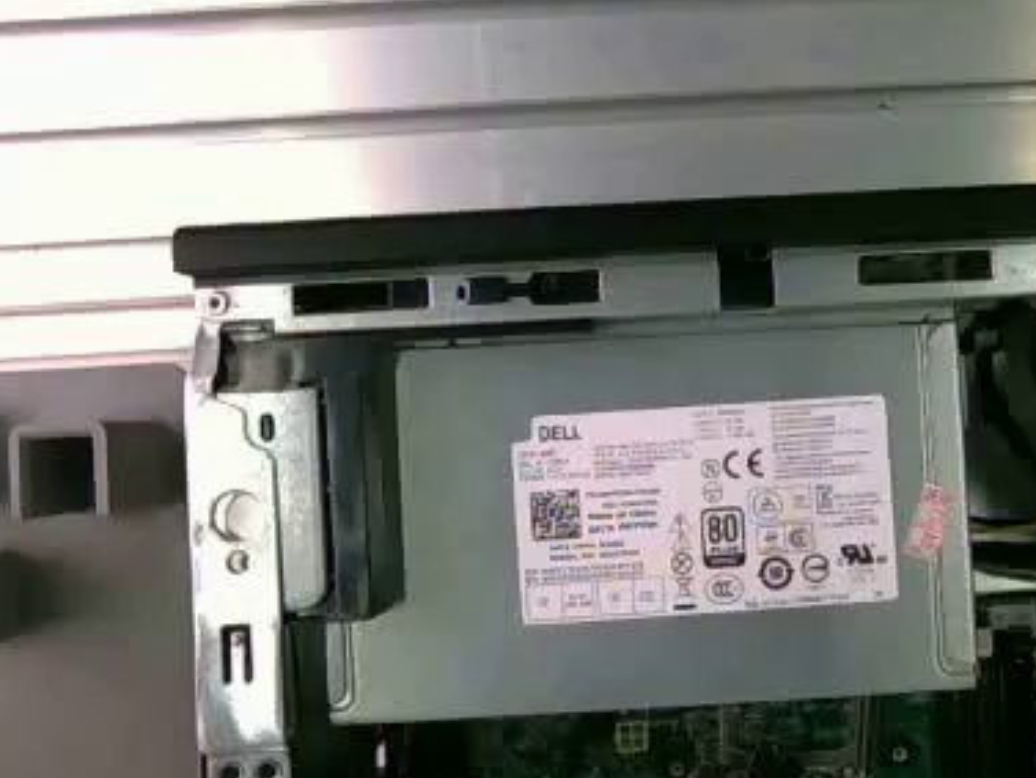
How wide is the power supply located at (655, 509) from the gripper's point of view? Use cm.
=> 7.7
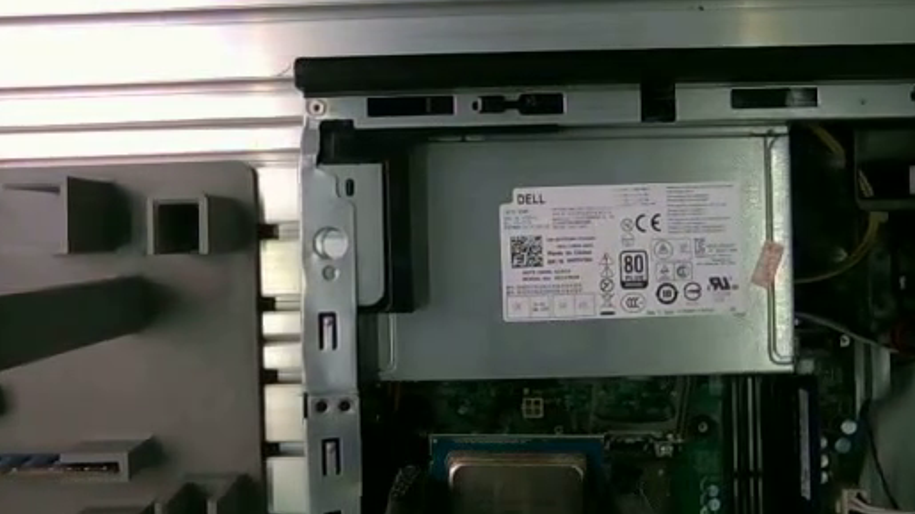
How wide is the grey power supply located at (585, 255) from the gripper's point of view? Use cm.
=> 10.9
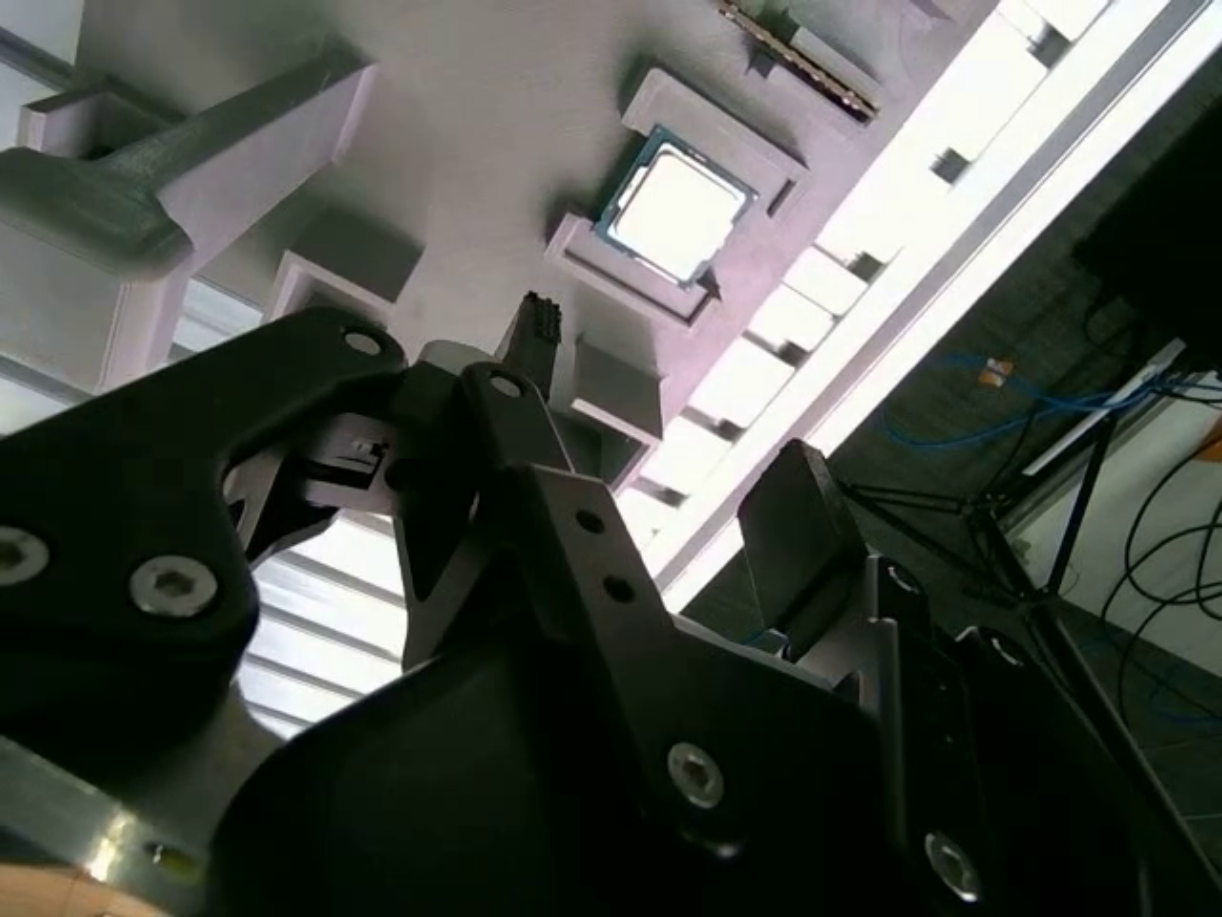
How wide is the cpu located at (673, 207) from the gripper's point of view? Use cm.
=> 3.6
